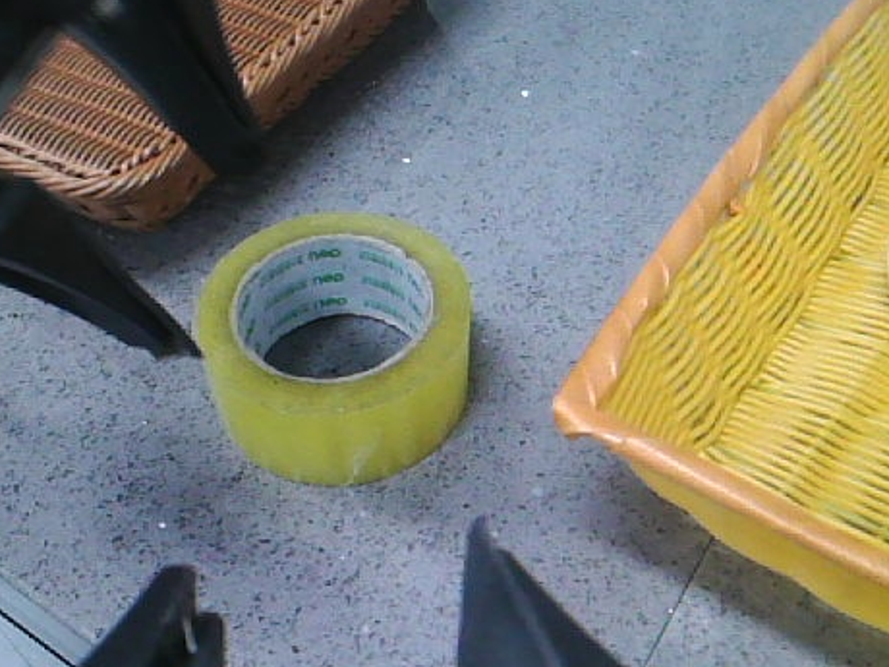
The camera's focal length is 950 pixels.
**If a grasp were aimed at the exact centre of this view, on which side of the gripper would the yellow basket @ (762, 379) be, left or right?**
Right.

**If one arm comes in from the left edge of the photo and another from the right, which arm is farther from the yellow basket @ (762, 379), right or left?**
Left.

